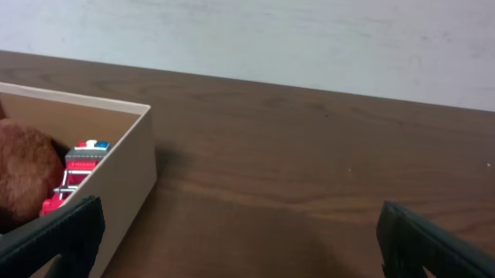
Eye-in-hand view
Q1. Check the distance from my fingertips to the plush. Roughly is fine. Spell it out.
A1. two hundred forty-six millimetres

